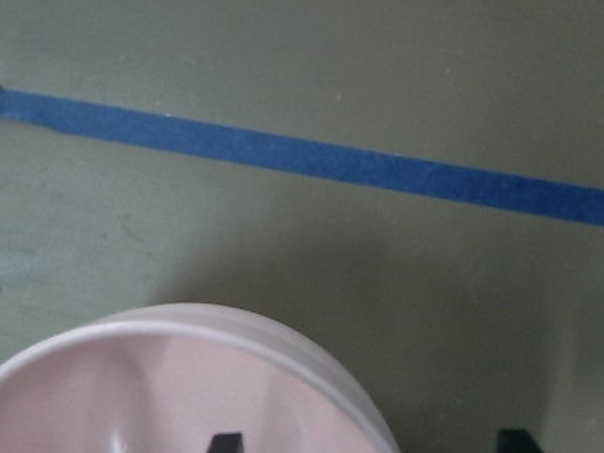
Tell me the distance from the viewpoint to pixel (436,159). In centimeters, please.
About 17 cm
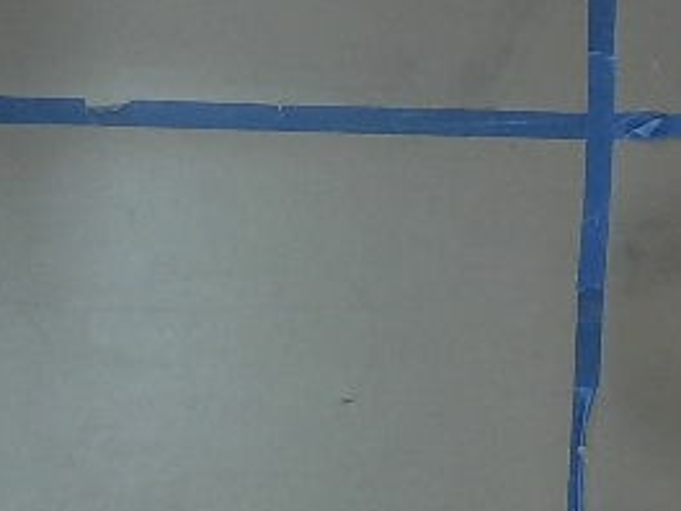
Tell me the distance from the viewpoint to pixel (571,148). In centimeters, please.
About 43 cm
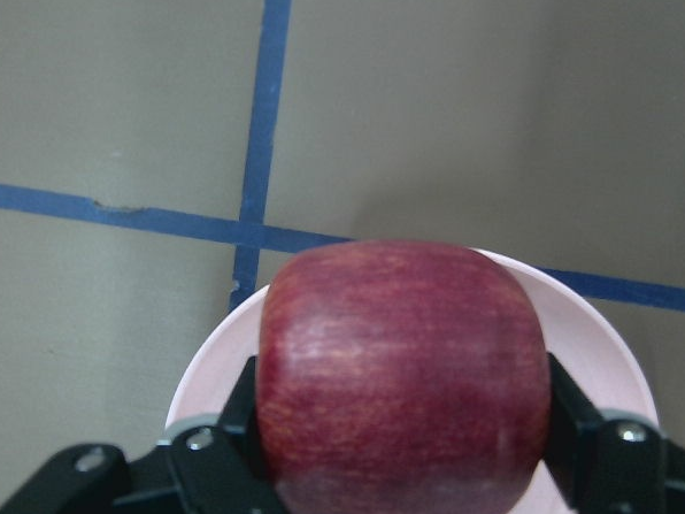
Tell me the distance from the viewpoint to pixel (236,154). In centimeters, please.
About 21 cm
